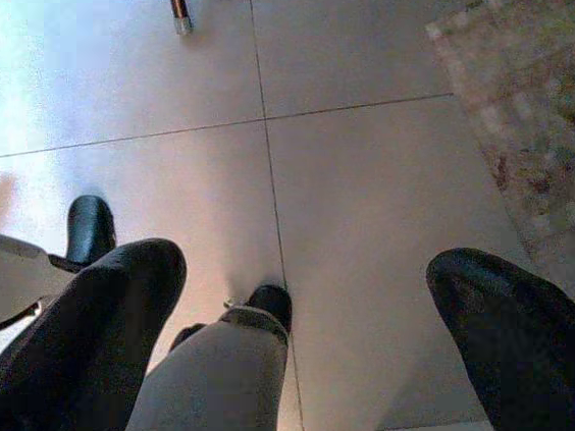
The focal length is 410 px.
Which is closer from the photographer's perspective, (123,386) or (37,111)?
(123,386)

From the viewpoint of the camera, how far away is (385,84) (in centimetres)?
63.2

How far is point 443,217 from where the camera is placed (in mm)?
628

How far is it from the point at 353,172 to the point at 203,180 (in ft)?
0.740

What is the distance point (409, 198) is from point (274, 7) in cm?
35.0

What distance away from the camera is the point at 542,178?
63.6 centimetres

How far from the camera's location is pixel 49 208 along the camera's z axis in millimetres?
625

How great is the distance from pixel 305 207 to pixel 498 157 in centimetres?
30.3

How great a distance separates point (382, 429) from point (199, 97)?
0.563m

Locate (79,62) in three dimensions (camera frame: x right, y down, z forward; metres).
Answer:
(-0.323, -0.237, 0.623)

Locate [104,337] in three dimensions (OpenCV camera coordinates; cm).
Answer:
(-2.9, 1.9, 6.5)

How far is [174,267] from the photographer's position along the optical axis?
4.01 inches

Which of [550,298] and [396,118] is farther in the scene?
[396,118]

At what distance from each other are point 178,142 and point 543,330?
23.92 inches

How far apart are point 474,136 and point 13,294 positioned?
629 millimetres

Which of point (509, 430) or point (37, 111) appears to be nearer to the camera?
point (509, 430)

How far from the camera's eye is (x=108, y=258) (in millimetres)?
80

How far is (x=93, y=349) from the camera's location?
0.062 m

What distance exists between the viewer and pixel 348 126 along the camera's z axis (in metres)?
0.622

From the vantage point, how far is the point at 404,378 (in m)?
0.610

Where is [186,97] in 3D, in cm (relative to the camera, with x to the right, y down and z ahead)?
(-15.3, -17.8, 61.4)
